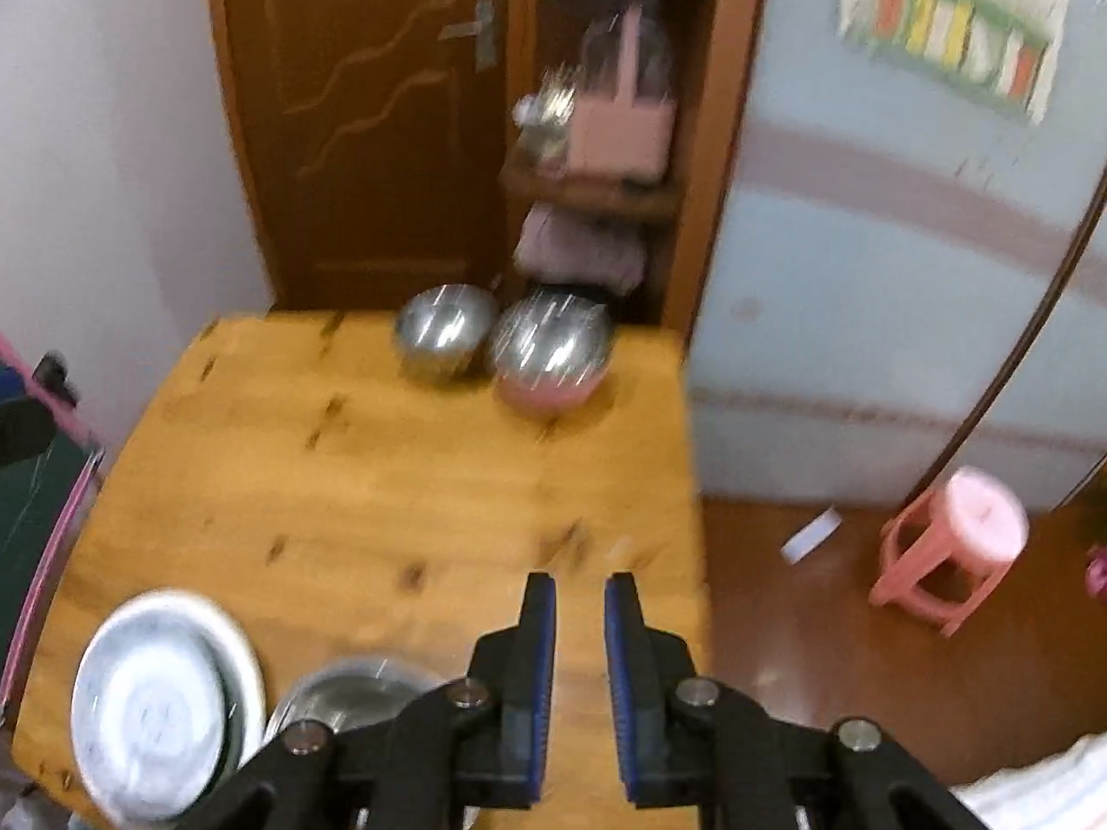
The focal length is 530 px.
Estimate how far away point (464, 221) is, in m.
1.43
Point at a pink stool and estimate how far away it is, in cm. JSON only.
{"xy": [978, 527], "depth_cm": 91.9}
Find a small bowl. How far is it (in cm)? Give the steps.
Position in the image: (549, 355)
Edge pixels: (492, 341), (607, 368)
Size in the image = √((607 − 492)² + (368 − 341)²) = 118 px
True size ≈ 12.0 cm
Distance = focal length × true size / size in the image = 530 × 12.0 / 118 = 53.9 cm
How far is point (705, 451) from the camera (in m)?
1.17
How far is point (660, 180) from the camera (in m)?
0.85
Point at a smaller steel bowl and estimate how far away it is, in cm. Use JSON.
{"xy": [443, 328], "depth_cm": 56.7}
